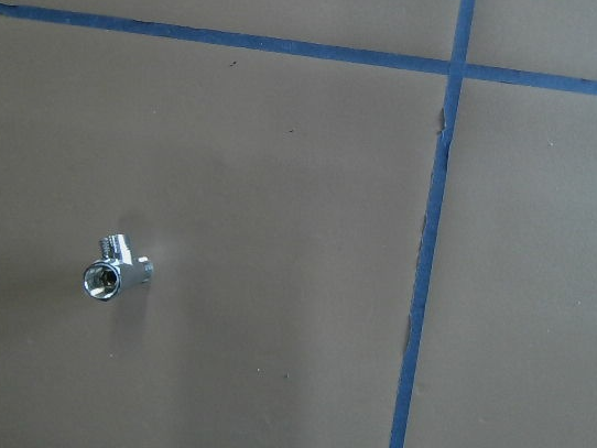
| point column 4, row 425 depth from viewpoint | 39.6 cm |
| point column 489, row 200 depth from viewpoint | 35.4 cm |
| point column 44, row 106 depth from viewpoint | 38.5 cm |
